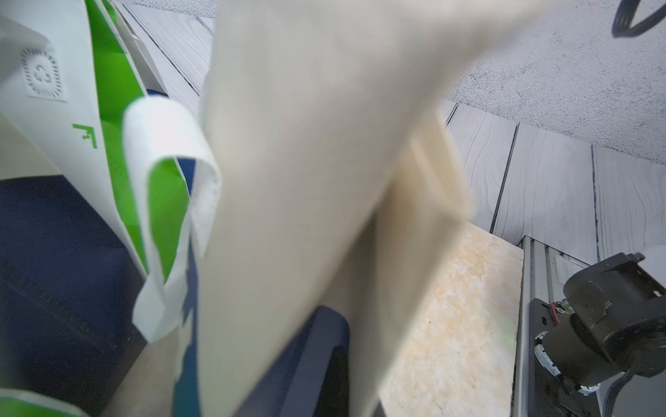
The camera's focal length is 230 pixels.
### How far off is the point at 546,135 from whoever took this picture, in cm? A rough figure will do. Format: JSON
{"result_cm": 46}

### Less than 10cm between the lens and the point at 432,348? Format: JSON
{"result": false}

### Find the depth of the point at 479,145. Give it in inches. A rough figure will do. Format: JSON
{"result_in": 21}

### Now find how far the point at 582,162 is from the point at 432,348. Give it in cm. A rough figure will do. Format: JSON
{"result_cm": 45}

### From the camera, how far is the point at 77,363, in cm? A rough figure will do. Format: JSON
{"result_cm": 16}

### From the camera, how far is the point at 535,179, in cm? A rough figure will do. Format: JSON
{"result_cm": 49}

